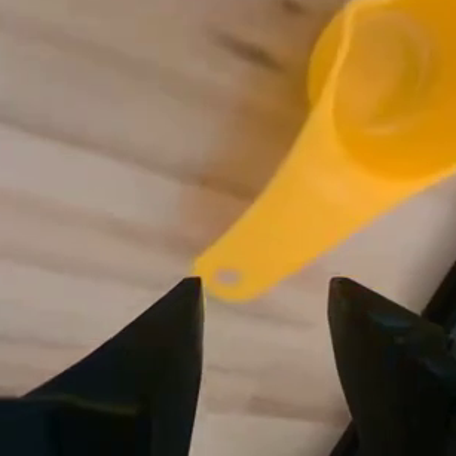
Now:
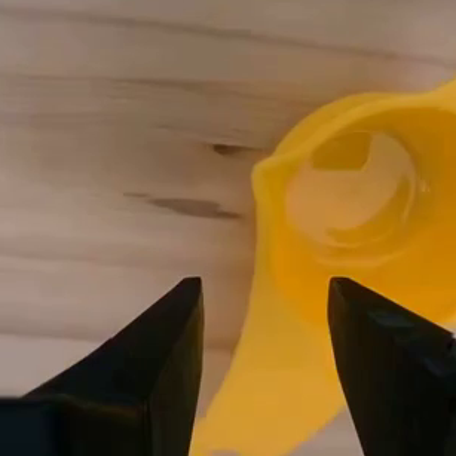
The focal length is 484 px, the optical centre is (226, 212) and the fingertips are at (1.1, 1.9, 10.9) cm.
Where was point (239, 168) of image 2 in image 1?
[299, 26]
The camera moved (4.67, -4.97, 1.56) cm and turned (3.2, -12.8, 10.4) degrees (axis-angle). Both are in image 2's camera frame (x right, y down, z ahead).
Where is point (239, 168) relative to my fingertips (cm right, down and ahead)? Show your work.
Same point in image 1: (299, 26)
Lens distortion: small
With the camera's turn undone = (299, 26) rotated by (-3.2, 12.8, -10.4) degrees = (377, 27)
Parallax in y = 27 - 168 = -141 px
Pixels from centre = 27 - 212 = -185 px
Depth = (focal length · move down - pixels from centre · move ahead) / parallax = (484 · (-4.97) - (-185) · 1.56) / (-141) = (-2405.48 - (-288.6)) / (-141) = -2116.88 / (-141) = 15.0 cm
Right of the camera = (x - centre x) · depth / focal length = (239 - 226) · 15.0 / 484 = 0.4 cm
Down from the camera = (y - centre y) · depth / focal length = (168 - 212) · 15.0 / 484 = -1.4 cm
From the fingertips = (right, down, depth) - fingertips = (0.4, -1.4, 15.0) - (1.1, 1.9, 10.9) = (-0.7, -3.3, 4.1) cm
If I closed now, would that point be between the fingertips? no
